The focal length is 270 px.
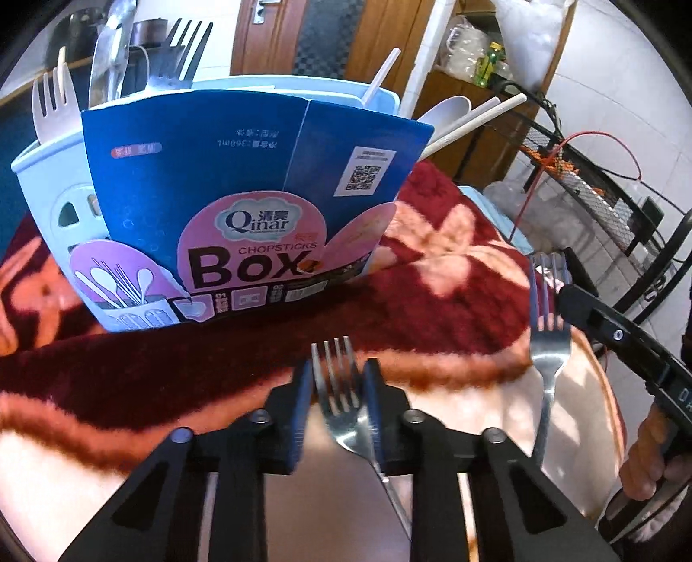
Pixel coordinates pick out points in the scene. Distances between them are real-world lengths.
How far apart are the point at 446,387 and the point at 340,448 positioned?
0.068 metres

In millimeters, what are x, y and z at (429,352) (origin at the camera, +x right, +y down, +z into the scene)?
(52, 33, 147)

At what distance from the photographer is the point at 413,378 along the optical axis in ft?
0.441

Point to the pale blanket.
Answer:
[575,415]

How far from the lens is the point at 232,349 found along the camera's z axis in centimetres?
12.3

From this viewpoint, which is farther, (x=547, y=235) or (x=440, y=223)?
(x=547, y=235)

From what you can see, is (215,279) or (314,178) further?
(215,279)

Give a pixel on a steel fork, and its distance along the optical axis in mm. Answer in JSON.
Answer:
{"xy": [342, 388], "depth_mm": 119}

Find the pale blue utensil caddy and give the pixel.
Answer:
(52, 189)

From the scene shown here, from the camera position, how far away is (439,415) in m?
0.124

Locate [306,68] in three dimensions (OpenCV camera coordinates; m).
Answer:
(-0.156, -1.063, 0.908)

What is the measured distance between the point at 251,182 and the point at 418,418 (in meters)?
0.092

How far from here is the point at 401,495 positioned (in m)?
0.095

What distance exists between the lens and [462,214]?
10.94 inches

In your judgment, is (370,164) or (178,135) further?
(370,164)

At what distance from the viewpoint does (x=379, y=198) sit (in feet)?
0.368

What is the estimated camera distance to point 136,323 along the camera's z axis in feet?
0.365

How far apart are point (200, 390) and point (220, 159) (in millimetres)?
98

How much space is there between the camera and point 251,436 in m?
0.067

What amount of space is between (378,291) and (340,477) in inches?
4.36
